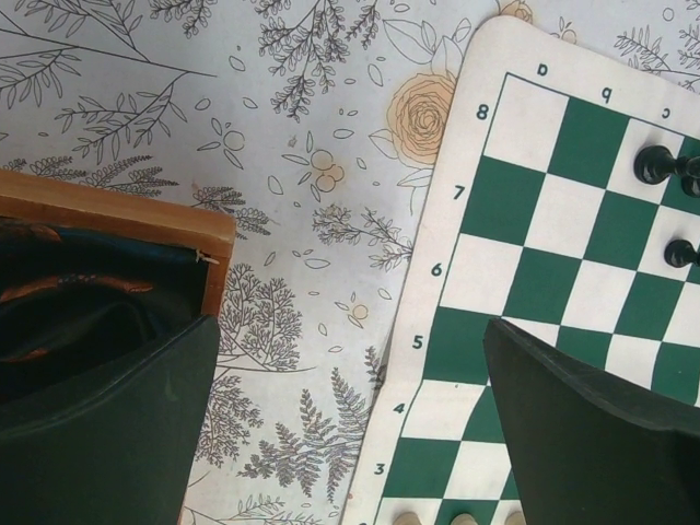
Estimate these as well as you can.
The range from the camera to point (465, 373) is 0.24 m.
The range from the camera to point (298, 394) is 0.23 m.
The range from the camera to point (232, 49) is 0.18 m.
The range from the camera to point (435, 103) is 0.21 m.
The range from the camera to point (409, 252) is 0.22 m.
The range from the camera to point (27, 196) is 0.14 m.
